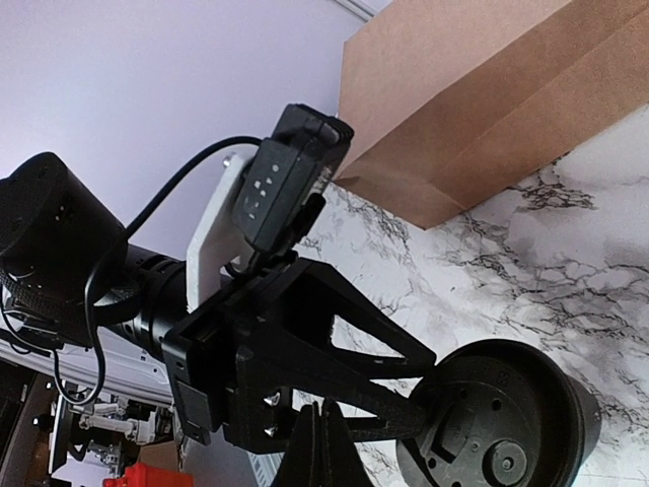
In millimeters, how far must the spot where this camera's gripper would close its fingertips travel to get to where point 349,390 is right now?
30

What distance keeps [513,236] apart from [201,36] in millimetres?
650

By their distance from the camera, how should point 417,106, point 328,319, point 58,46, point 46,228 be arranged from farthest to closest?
point 58,46 > point 417,106 > point 328,319 > point 46,228

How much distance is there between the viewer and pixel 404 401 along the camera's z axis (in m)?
0.126

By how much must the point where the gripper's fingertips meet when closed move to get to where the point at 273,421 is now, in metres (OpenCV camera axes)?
(-0.019, 0.025, 0.042)

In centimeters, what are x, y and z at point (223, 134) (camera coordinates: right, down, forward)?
(-18.1, -20.8, 65.2)

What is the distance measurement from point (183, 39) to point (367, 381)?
27.34 inches

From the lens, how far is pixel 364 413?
0.325m

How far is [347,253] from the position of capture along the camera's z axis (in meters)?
0.470

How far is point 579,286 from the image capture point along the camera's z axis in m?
0.194

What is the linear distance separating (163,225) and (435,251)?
1.768 ft

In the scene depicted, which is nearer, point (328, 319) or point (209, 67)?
point (328, 319)

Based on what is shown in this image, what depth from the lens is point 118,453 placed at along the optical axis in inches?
104.30

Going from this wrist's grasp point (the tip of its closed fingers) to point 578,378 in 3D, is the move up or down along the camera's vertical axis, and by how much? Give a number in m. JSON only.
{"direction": "down", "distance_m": 0.039}

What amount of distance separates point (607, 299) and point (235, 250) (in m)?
0.231

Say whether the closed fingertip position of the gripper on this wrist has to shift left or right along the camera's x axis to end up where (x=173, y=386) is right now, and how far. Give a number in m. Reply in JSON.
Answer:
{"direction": "left", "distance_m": 0.058}

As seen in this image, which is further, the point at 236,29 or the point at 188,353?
the point at 236,29

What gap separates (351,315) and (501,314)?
153 millimetres

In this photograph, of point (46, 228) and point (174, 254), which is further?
point (174, 254)

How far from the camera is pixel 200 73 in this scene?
60.6 centimetres

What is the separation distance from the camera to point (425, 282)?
329mm

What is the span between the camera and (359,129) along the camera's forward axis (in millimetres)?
298

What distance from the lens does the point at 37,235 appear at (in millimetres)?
109

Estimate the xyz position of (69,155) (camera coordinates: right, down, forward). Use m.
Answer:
(-0.475, -0.163, 0.547)

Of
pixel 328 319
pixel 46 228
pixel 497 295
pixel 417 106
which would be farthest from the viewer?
pixel 497 295

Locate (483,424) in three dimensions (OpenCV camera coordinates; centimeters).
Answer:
(6.4, 7.0, 11.1)

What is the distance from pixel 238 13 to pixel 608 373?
0.785 meters
